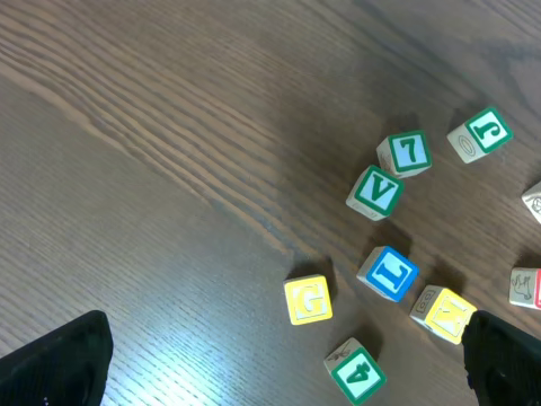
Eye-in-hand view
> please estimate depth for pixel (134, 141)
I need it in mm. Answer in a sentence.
The estimated depth of pixel (134, 141) from the camera is 310mm.
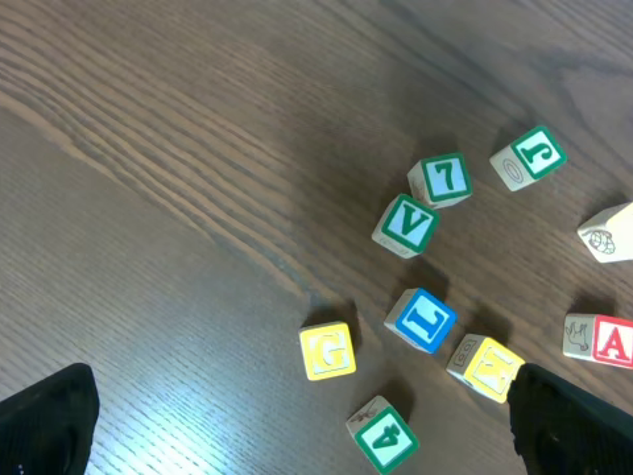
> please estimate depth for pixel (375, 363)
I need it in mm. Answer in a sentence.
The estimated depth of pixel (375, 363) from the camera is 293mm.
